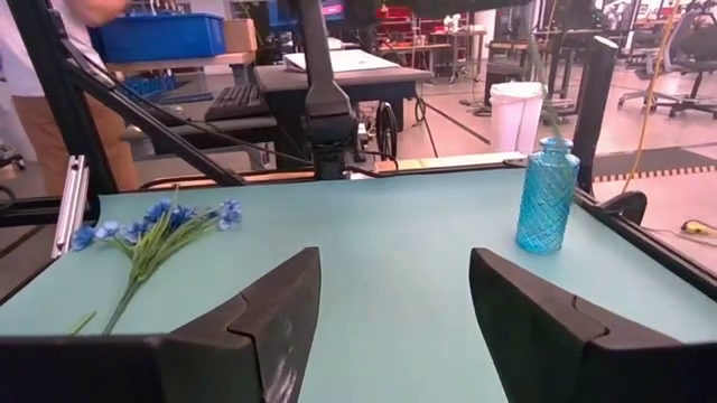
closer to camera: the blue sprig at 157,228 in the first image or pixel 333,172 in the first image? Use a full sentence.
Between the blue sprig at 157,228 in the first image and pixel 333,172 in the first image, the one that comes first in depth is the blue sprig at 157,228 in the first image.

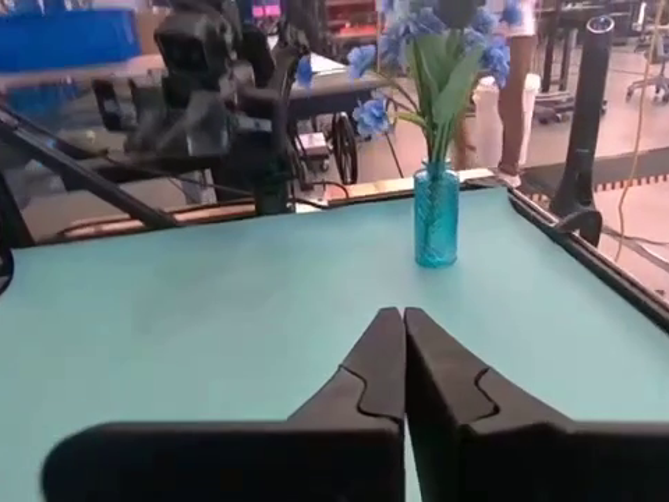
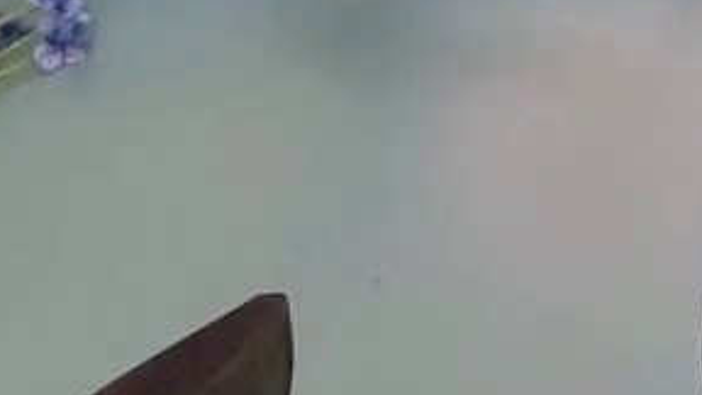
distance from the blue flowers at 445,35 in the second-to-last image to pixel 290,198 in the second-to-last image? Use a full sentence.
The segment joining the blue flowers at 445,35 in the second-to-last image and pixel 290,198 in the second-to-last image has a length of 36.3cm.

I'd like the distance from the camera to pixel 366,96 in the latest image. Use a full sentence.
The camera's distance to pixel 366,96 in the latest image comes out to 38.9cm.

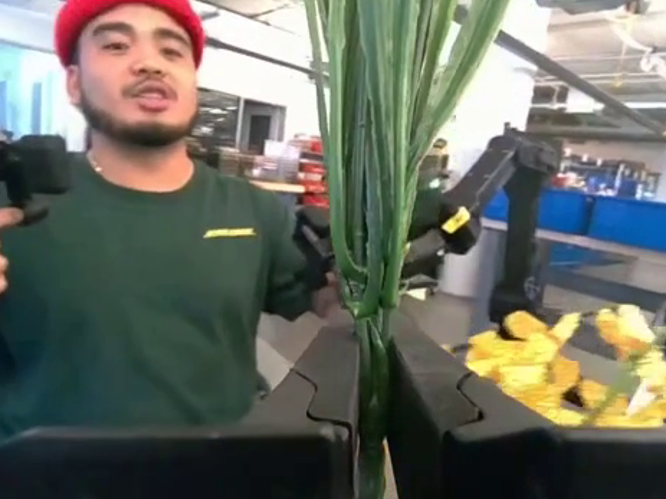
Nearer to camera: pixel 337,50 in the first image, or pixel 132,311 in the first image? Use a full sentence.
Of pixel 132,311 in the first image and pixel 337,50 in the first image, the one nearer the lens is pixel 132,311 in the first image.

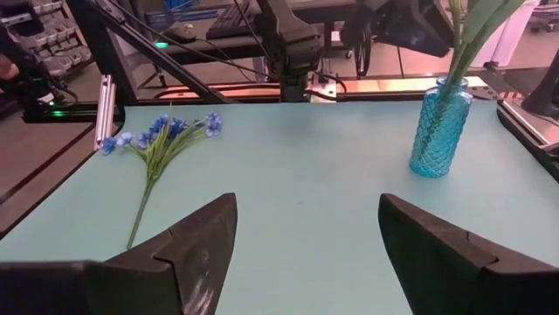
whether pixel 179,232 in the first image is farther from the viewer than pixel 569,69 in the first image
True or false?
False.

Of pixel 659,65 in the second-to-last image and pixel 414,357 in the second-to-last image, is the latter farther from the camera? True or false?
False.

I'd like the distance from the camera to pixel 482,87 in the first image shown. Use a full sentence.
The z-distance from the camera to pixel 482,87 in the first image shown is 465.7cm.

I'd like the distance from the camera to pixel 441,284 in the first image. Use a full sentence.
Relative to the camera, pixel 441,284 in the first image sits at a depth of 39.5cm.

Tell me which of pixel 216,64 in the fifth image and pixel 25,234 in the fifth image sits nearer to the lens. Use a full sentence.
Comparing how far pixel 216,64 in the fifth image and pixel 25,234 in the fifth image are from the camera, the nearer is pixel 25,234 in the fifth image.

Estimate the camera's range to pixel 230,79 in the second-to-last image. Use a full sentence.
The distance from the camera to pixel 230,79 in the second-to-last image is 460.1cm.

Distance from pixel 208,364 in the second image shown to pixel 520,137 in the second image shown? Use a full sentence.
The Euclidean distance from pixel 520,137 in the second image shown to pixel 208,364 in the second image shown measures 321.1cm.

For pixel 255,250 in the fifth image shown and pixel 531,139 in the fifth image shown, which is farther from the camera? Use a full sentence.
Of pixel 255,250 in the fifth image shown and pixel 531,139 in the fifth image shown, the one sitting further away is pixel 531,139 in the fifth image shown.

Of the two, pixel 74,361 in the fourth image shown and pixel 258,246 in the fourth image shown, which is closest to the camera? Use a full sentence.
Of pixel 74,361 in the fourth image shown and pixel 258,246 in the fourth image shown, the one in front from the camera's view is pixel 74,361 in the fourth image shown.

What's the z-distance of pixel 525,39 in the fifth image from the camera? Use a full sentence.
Relative to the camera, pixel 525,39 in the fifth image sits at a depth of 306.0cm.

